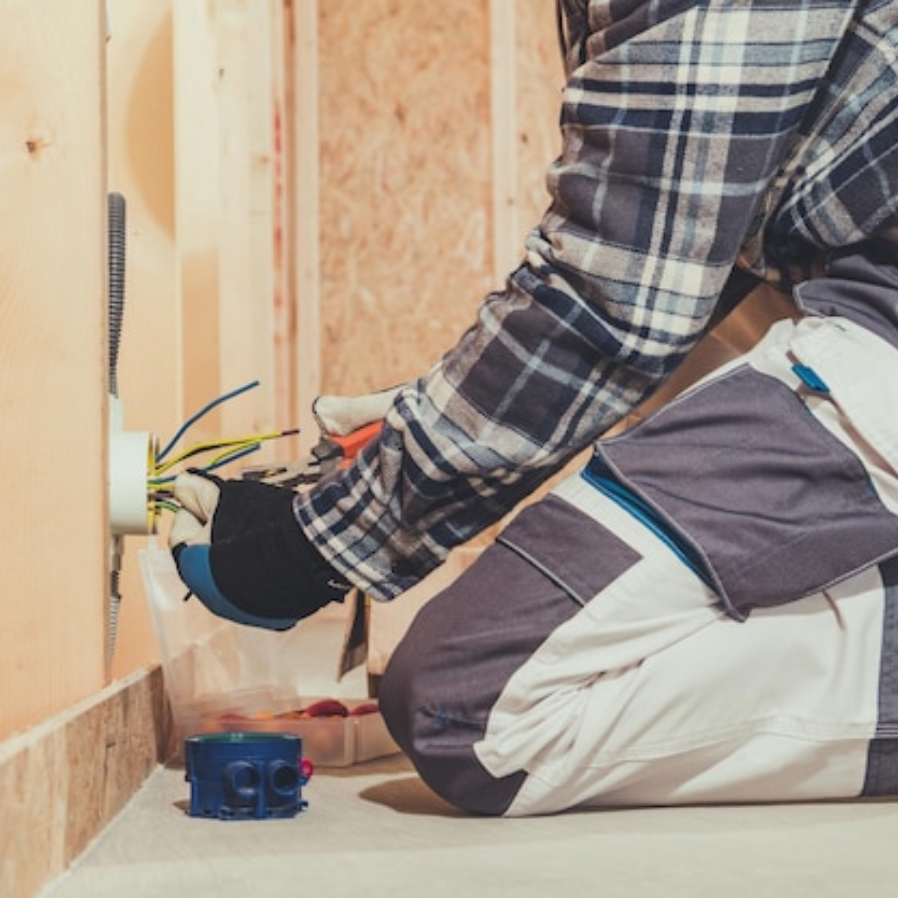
Query: Is the width of the work glove seen at (248, 552) above 30 cm?
[A] No
[B] Yes
Result: [A]
Query: What is the distance between the camera and the colored electrical wire seen at (218, 444)?
[A] 102 cm
[B] 174 cm
Result: [B]
